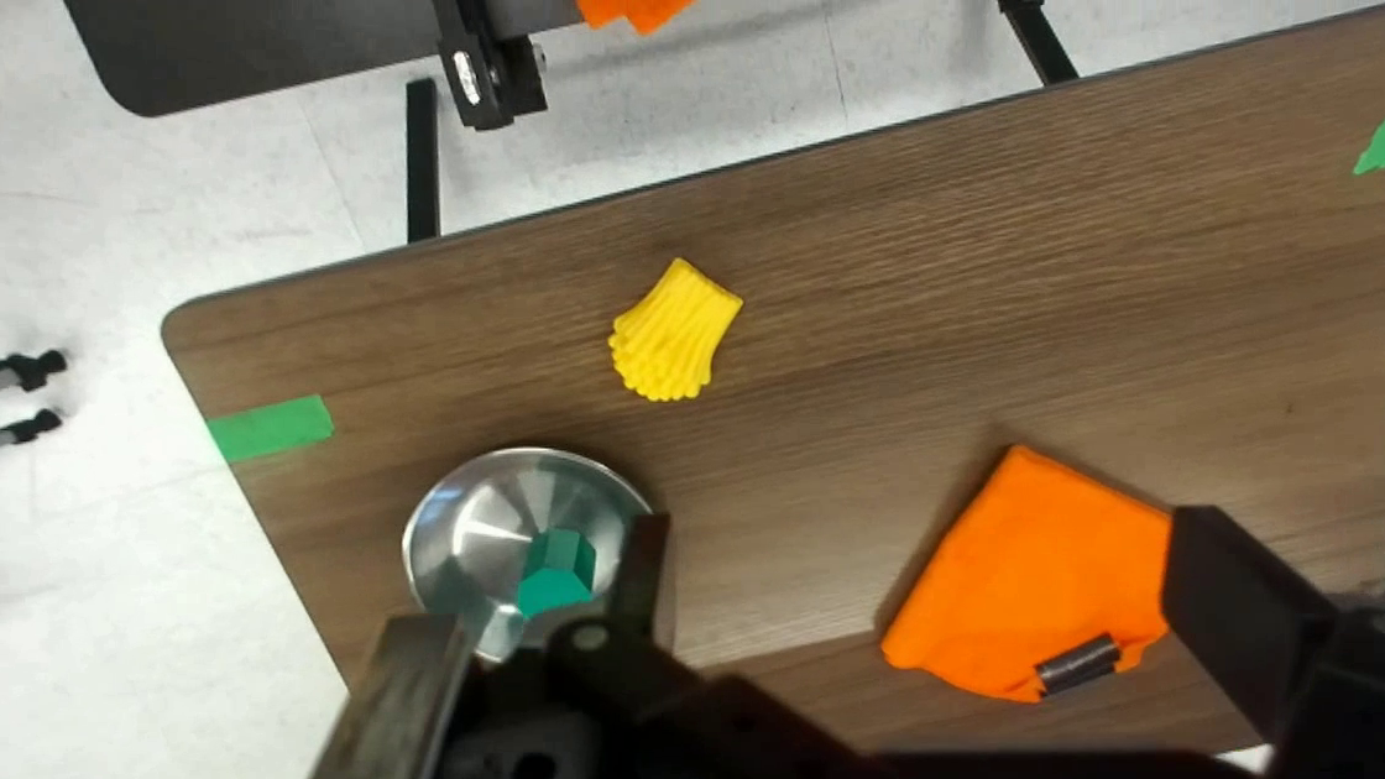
**On which side should I place a label so it sits over the orange cloth @ column 1038, row 583, right or left?**
Right

**If the goal is to get the orange cloth @ column 1038, row 583 farther from the photo's vertical midline, should I tap its right or left side?**
Left

**Suppose you set the green block @ column 559, row 560 and the orange cloth @ column 1038, row 583 one over the other. Which one could fully conceal the other beneath it, the green block @ column 559, row 560 or the orange cloth @ column 1038, row 583?**
The orange cloth

